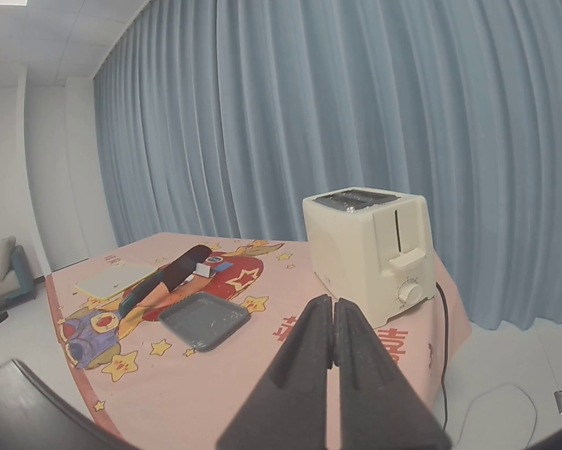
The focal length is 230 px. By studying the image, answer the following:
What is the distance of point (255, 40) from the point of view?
107.6cm

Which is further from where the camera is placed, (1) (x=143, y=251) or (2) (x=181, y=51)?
(2) (x=181, y=51)

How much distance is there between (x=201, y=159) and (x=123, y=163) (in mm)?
1712

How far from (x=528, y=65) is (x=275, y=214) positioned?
55.91 inches

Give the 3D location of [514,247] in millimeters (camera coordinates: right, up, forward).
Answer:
(988, -149, 689)

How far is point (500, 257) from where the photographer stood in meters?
0.73

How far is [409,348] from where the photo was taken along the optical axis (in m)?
0.23

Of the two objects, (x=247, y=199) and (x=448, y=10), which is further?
(x=247, y=199)

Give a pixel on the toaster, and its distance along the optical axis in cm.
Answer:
[367,245], 25.6 cm

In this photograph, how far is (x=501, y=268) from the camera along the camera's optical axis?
2.403ft

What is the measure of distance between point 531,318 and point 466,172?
0.83 meters

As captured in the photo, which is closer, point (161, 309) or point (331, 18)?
point (161, 309)

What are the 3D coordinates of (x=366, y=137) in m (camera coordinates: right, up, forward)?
(0.360, 0.376, 0.898)

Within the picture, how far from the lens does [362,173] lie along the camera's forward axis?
0.94 m

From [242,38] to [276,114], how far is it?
1.787 ft

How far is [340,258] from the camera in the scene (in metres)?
0.31

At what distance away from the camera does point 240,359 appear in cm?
29.4

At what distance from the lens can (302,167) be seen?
1133 millimetres
